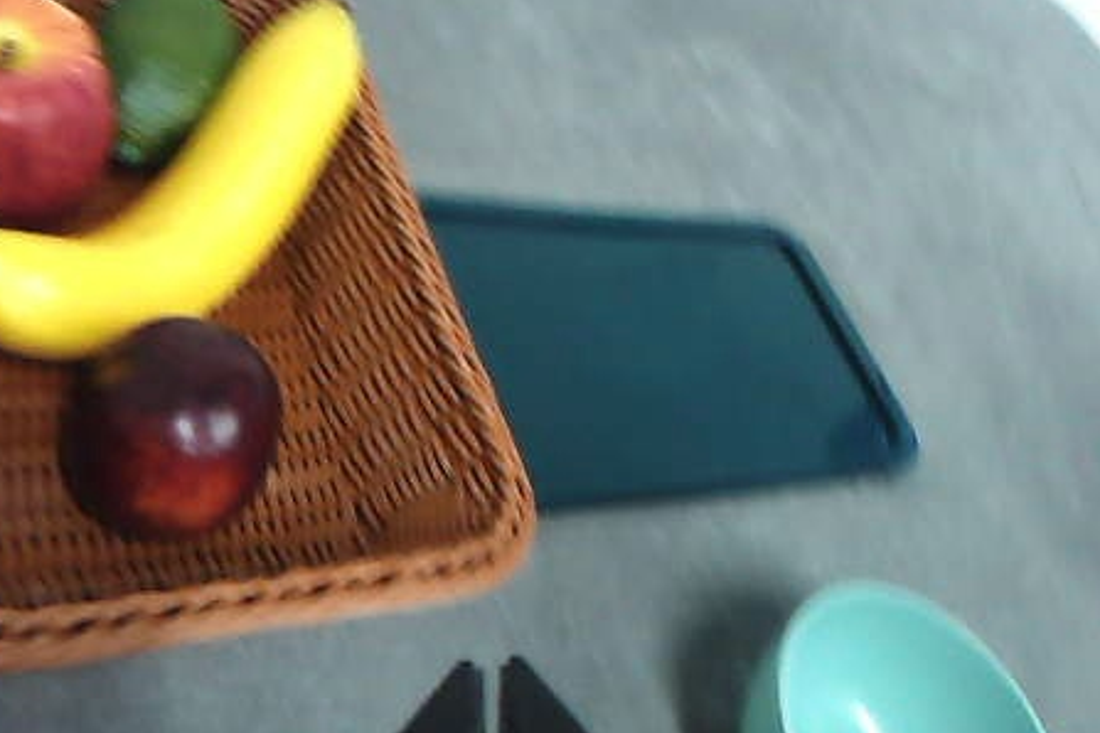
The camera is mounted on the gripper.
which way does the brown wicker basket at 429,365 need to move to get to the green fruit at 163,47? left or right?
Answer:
left
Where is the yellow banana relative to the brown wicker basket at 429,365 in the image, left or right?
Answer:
left
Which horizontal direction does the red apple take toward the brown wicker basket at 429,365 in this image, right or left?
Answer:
right
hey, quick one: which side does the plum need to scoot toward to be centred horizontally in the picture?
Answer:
right
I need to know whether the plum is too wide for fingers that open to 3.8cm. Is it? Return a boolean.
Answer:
true
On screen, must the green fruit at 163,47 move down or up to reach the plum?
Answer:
down
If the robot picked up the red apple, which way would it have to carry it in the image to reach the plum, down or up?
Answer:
down
